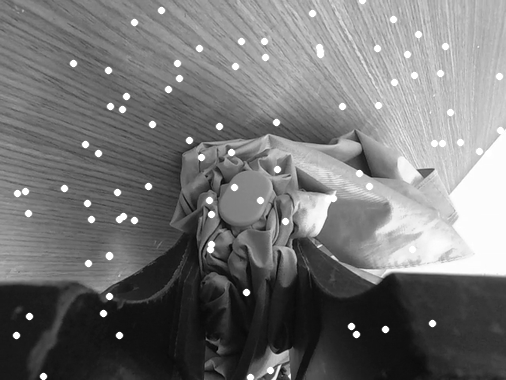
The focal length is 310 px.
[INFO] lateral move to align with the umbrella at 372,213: Right by 5.9 centimeters.
